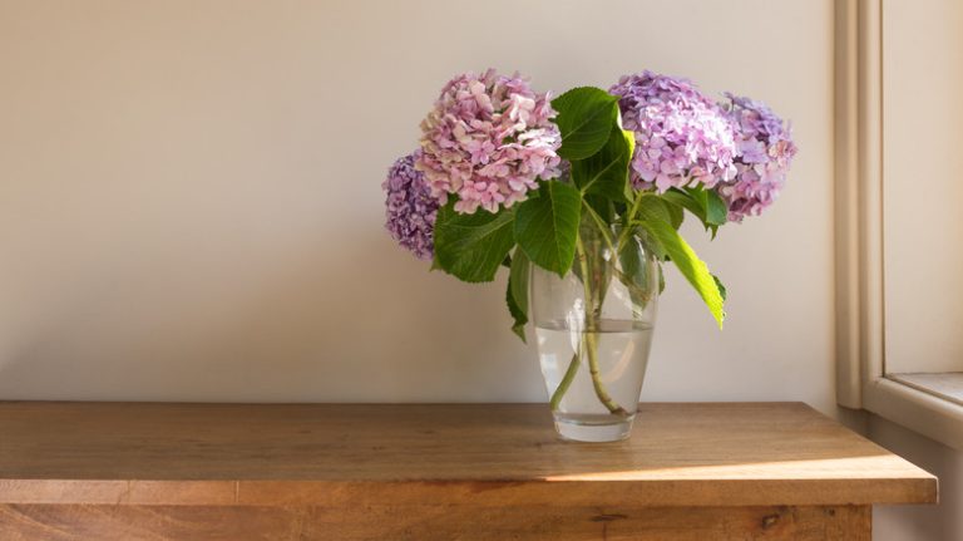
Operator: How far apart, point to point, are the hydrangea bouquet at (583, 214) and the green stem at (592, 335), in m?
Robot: 0.13m
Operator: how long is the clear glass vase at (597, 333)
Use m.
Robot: 0.23m
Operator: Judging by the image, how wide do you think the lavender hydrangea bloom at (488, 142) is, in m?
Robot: 0.15m
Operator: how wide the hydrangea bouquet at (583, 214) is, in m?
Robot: 0.42m
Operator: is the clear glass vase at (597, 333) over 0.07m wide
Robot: Yes
